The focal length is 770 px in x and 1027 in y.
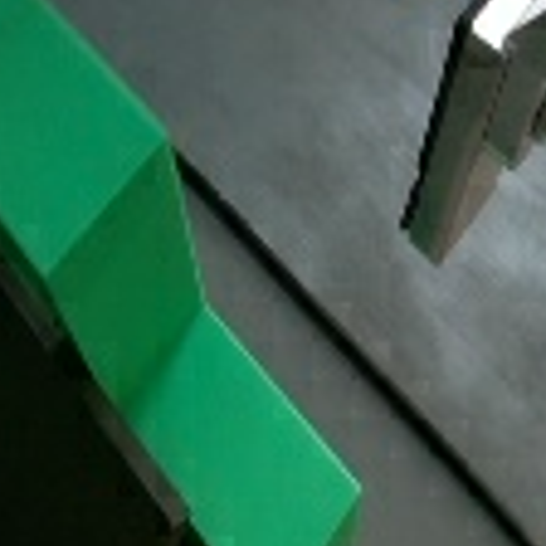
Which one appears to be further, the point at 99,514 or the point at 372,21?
the point at 372,21

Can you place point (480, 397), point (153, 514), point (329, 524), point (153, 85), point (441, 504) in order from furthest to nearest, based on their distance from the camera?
point (153, 85)
point (480, 397)
point (441, 504)
point (329, 524)
point (153, 514)

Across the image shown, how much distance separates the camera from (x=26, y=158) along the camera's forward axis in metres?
0.14

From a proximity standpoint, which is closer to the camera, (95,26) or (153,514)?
(153,514)

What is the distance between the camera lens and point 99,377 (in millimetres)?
162

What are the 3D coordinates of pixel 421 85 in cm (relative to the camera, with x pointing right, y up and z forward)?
(8.4, 8.1, 43.8)

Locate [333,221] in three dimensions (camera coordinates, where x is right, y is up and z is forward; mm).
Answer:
(31, 21, 403)

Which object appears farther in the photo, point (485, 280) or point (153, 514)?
point (485, 280)

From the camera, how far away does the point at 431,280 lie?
1.282 feet

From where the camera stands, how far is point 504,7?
0.346ft

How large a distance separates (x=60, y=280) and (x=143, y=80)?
32.0 cm

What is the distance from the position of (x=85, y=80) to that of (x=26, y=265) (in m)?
0.03

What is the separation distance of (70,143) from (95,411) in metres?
0.04

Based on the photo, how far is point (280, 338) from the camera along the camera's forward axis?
35.3 cm

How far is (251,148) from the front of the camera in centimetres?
42.0

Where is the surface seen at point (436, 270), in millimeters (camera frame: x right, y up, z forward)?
(82, 2, 393)

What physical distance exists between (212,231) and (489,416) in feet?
0.49

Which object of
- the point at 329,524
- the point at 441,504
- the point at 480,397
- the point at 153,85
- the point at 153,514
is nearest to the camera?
the point at 153,514

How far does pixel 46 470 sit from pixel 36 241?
45mm

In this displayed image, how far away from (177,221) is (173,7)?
0.33m

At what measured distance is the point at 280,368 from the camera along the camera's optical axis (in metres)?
0.33

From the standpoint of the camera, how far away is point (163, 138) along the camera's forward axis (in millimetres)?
138

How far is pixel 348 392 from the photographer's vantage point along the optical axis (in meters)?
0.36
